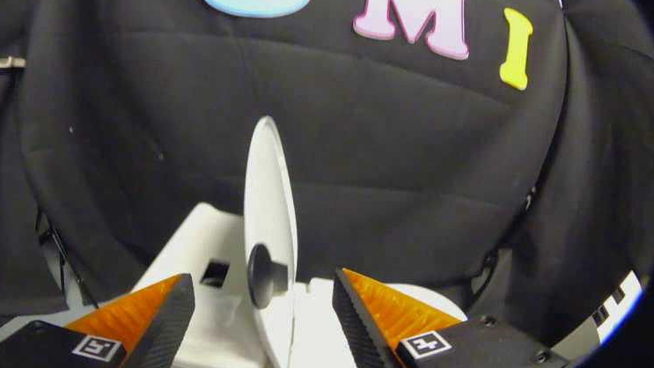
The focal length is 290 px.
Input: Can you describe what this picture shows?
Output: A gripper with orange and black fingers is facing a white object with an upright oval piece, in front of a dark cloth with colourful letters on it.
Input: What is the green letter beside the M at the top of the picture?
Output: The letter beside the M is yellow, not green, and it is an I.
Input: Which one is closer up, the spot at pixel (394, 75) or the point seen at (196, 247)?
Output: point seen at (196, 247)
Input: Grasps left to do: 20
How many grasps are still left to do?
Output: 20 grasps
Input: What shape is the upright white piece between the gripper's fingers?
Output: It looks like a tall, narrow oval.
